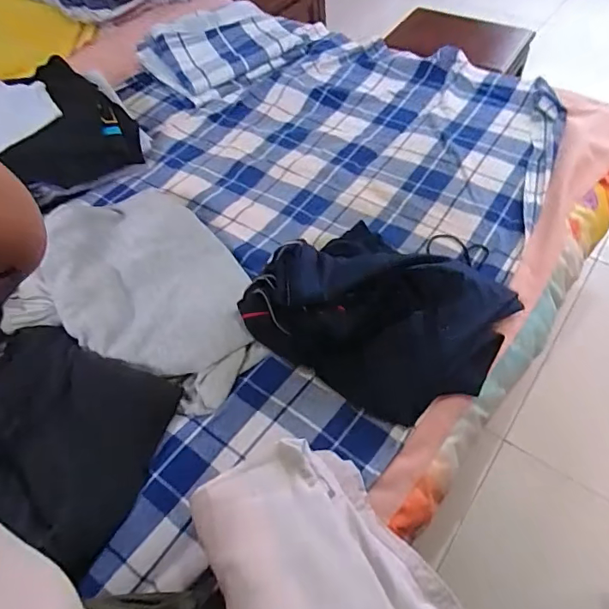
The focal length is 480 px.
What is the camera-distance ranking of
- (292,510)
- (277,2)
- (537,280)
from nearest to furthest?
(292,510)
(537,280)
(277,2)

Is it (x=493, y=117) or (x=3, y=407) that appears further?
(x=493, y=117)

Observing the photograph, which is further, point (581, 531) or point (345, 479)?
point (581, 531)

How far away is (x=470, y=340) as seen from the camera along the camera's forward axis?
57.8cm

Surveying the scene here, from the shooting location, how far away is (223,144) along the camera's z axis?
912 millimetres

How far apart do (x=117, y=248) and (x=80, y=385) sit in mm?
215

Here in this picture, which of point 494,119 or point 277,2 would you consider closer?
point 494,119

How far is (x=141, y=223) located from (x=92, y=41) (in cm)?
71.8

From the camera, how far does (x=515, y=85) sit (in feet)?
2.946

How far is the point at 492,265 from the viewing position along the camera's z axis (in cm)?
67.4

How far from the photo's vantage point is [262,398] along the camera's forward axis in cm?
59.1

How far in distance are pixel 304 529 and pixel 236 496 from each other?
68mm

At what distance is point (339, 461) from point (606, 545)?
0.714 meters

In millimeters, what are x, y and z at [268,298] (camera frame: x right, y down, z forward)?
(-44, -7, 609)

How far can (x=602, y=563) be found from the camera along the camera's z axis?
85.7 cm

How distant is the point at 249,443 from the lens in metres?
0.559

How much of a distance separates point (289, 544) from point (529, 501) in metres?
0.712

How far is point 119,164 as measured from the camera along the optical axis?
866 millimetres

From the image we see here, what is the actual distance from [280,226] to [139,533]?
471 mm

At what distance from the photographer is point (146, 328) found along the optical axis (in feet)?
2.118

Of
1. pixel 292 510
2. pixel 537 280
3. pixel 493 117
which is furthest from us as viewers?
pixel 493 117

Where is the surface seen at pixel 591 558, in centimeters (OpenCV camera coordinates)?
(52.6, 46.6, 86.0)

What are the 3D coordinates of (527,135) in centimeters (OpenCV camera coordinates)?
(38.5, -29.1, 81.5)
